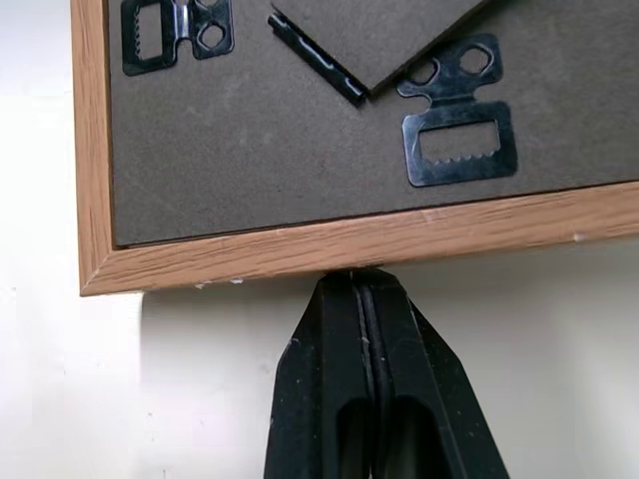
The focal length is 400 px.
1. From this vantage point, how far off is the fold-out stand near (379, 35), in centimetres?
8.7 cm
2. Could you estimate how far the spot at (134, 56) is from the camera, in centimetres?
10.2 cm
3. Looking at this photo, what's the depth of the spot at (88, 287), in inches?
3.7 in
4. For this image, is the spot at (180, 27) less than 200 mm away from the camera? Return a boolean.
True
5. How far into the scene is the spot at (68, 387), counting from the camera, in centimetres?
11.7 cm
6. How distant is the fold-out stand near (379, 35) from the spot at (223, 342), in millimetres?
88 mm
